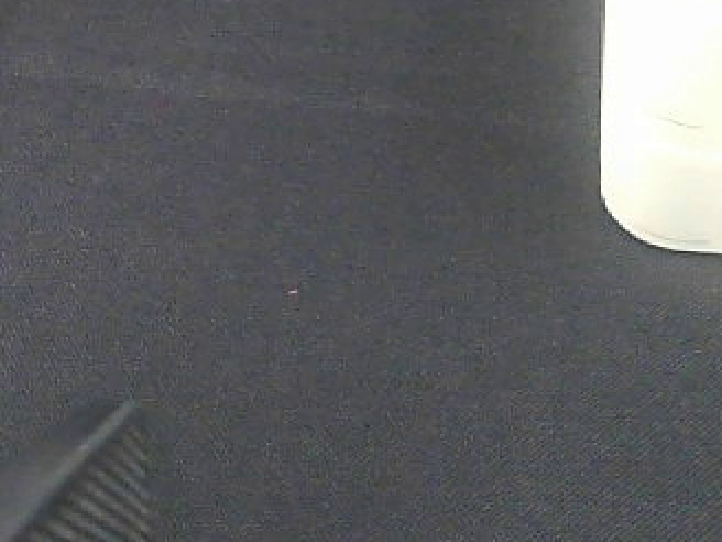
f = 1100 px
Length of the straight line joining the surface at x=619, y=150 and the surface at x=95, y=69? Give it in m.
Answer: 0.247
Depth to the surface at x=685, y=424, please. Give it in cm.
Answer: 39.3
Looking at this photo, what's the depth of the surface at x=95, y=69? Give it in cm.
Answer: 51.4
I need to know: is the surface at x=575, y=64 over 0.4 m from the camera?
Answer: Yep.
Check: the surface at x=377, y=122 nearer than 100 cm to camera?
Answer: Yep.
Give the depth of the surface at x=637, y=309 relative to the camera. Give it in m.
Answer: 0.422
